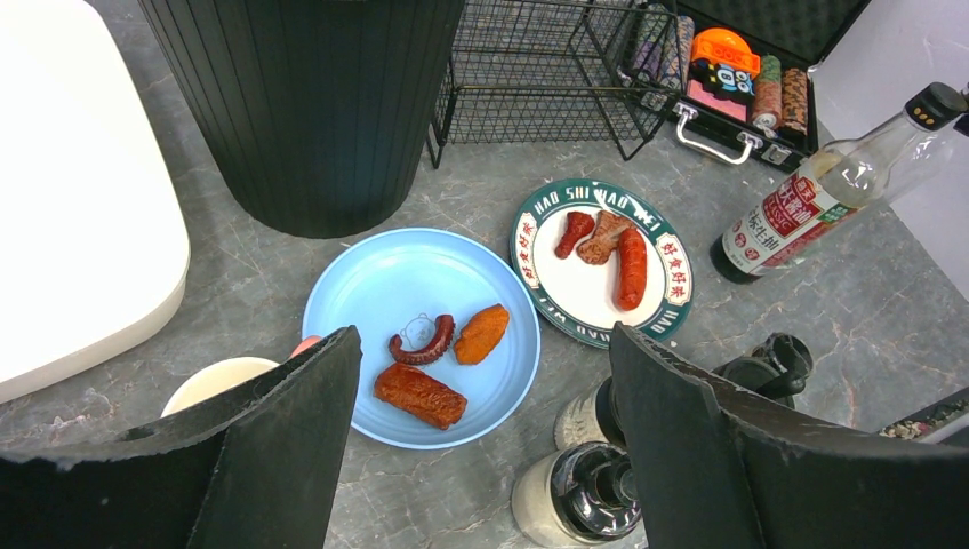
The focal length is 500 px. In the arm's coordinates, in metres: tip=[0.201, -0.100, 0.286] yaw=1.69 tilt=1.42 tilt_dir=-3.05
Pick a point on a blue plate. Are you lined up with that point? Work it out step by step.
Blue plate: at (415, 275)
Going straight down, the gripper lands at: (409, 479)
Offset right in the picture ≈ -0.010 m
Offset up in the picture ≈ 0.176 m
Picture right, in the arm's axes = (cos(yaw), sin(yaw)) = (cos(1.69), sin(1.69)) = (-0.119, 0.993)
Picture up, in the arm's axes = (-sin(yaw), cos(yaw)) = (-0.993, -0.119)
Move = offset right × picture right + offset up × picture up = -0.010 × (-0.119, 0.993) + 0.176 × (-0.993, -0.119) = (-0.174, -0.031) m
Target = tip + move = (0.201, -0.100) + (-0.174, -0.031) = (0.027, -0.131) m
Distance to move = √((-0.174)² + (-0.031)²) = 0.177 m
Lined up (within 0.02 m)? 0.177 ≥ 0.02, so no
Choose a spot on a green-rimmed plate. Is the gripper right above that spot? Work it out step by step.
Green-rimmed plate: at (570, 285)
Going straight down, the gripper lands at: (409, 479)
Offset right in the picture ≈ 0.144 m
Offset up in the picture ≈ 0.186 m
Picture right, in the arm's axes = (cos(yaw), sin(yaw)) = (cos(1.69), sin(1.69)) = (-0.119, 0.993)
Picture up, in the arm's axes = (-sin(yaw), cos(yaw)) = (-0.993, -0.119)
Move = offset right × picture right + offset up × picture up = 0.144 × (-0.119, 0.993) + 0.186 × (-0.993, -0.119) = (-0.202, 0.121) m
Target = tip + move = (0.201, -0.100) + (-0.202, 0.121) = (-0.001, 0.021) m
Distance to move = √((-0.202)² + 0.121²) = 0.235 m
Lined up (within 0.02 m)? 0.235 ≥ 0.02, so no
